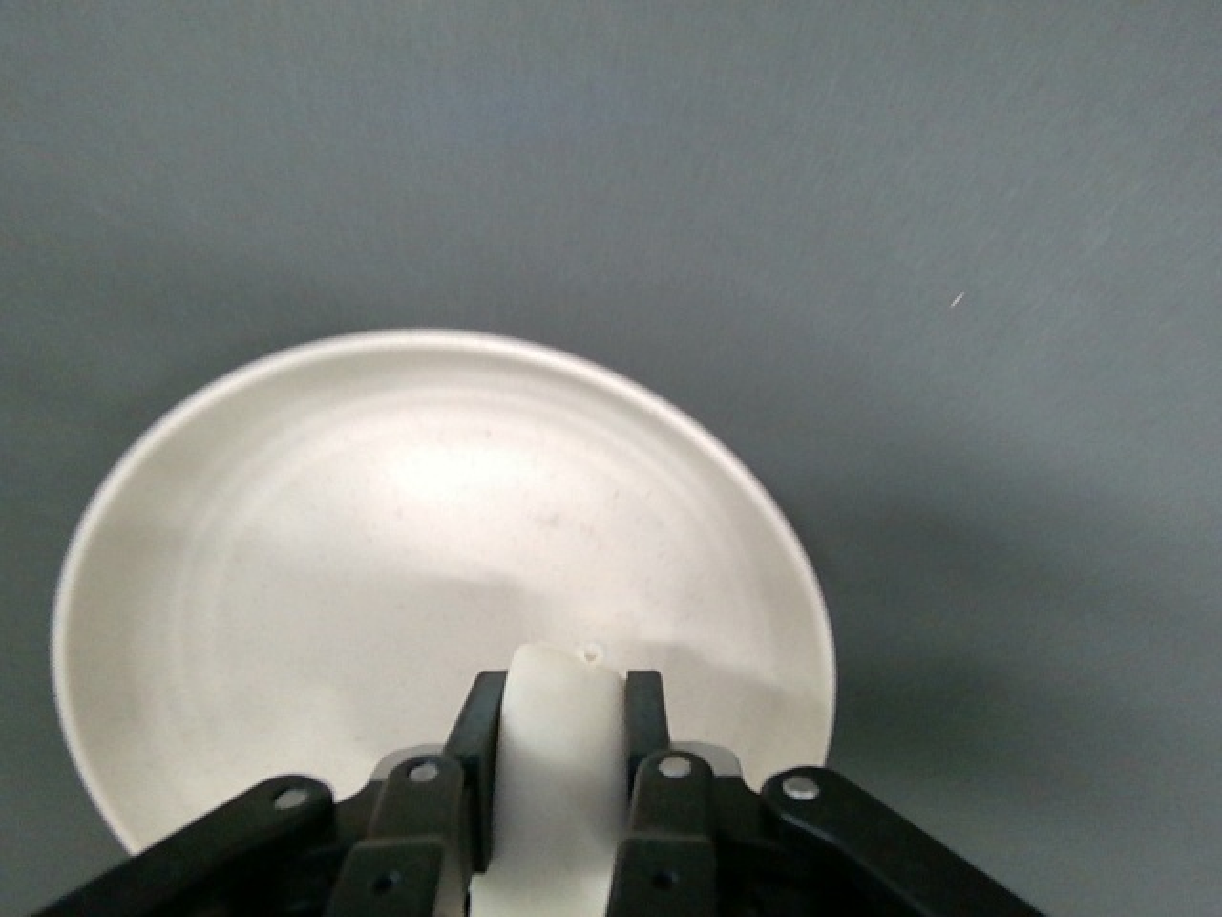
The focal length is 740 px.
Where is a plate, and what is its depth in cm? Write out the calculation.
Position in the image: (340, 533)
Opposite edges: (54, 614), (790, 532)
Size in the image = √((790 - 54)² + (614 - 532)²) = 741 px
Physical size ≈ 18.8 cm
Depth = focal length · physical size / size in the image = 740 · 18.8 / 741 = 18.8 cm
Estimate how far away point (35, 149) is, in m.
0.182
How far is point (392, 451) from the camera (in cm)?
19.8
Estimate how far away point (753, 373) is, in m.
0.199
